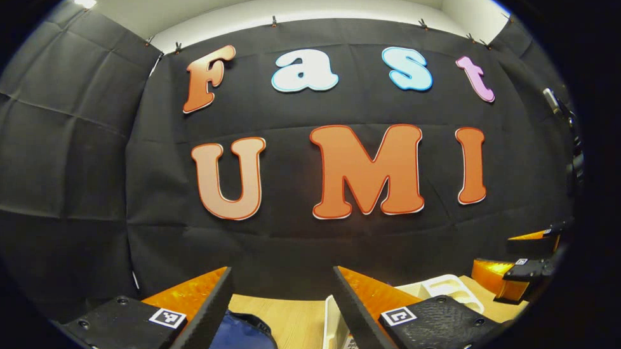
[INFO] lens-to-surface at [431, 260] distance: 60.7 cm
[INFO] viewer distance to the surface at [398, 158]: 63.2 cm
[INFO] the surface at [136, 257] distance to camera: 55.8 cm
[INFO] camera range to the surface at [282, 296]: 68.9 cm
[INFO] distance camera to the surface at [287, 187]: 67.3 cm
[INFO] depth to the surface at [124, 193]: 57.8 cm
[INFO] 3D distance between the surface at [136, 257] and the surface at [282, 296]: 66.0 cm
